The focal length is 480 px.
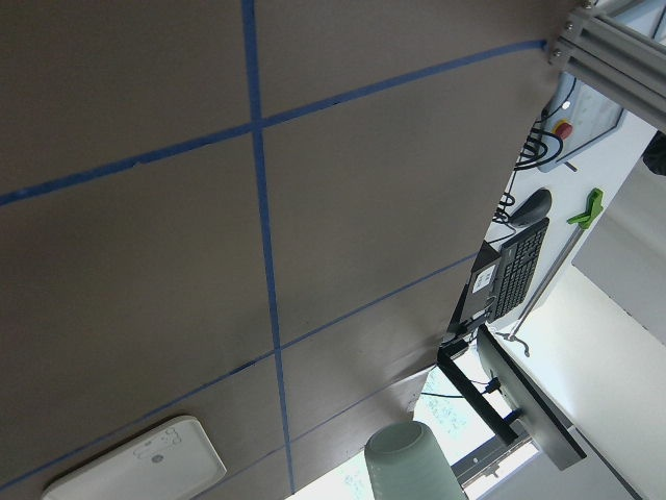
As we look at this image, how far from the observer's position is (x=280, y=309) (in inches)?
25.39

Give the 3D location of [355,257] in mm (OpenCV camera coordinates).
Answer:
(30, 8, 653)

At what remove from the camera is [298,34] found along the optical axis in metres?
0.38

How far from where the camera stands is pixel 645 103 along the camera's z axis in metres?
0.49

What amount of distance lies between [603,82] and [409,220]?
0.27 meters

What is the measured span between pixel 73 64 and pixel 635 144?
1239mm

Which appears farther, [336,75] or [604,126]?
[604,126]

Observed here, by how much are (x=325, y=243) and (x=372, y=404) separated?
0.67 m

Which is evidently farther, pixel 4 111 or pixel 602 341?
pixel 602 341

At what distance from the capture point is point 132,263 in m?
0.45

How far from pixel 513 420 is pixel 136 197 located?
109.7cm

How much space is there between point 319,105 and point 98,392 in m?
0.41

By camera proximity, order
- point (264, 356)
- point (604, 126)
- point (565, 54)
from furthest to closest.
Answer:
1. point (604, 126)
2. point (264, 356)
3. point (565, 54)

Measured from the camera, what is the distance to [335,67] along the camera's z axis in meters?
0.42

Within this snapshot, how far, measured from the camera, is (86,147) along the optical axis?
13.97 inches

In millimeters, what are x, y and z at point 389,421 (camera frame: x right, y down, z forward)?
(156, 467, 1331)

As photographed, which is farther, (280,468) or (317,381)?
(280,468)

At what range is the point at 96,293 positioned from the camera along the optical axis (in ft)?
1.50

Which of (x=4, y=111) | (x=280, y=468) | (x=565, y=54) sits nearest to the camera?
(x=4, y=111)

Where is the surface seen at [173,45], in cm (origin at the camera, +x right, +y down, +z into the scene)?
(-11.1, -14.4, 33.6)

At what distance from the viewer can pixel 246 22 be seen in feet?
1.16

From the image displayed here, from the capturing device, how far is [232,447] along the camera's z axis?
876mm

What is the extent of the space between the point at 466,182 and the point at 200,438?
57.1 centimetres
